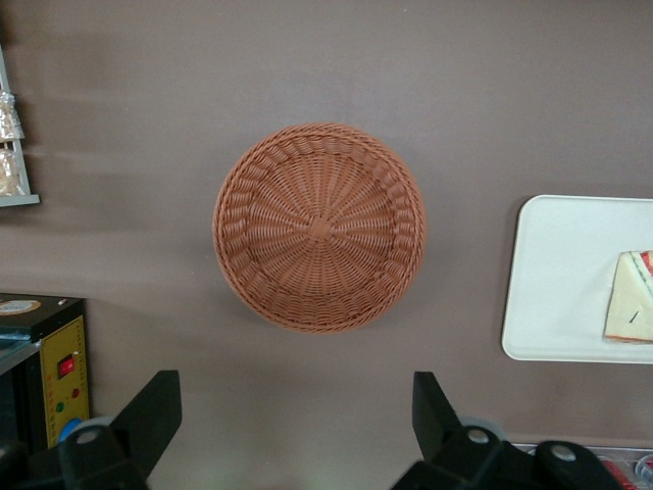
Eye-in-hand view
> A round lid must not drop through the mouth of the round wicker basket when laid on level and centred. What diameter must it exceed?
274 mm.
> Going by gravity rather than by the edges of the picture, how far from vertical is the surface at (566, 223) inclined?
89°.
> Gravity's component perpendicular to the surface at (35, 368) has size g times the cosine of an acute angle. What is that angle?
85°.
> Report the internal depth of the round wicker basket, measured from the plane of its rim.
47 mm.
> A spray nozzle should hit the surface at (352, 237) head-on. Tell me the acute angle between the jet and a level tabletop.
90°.
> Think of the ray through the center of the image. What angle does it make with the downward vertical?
11°.
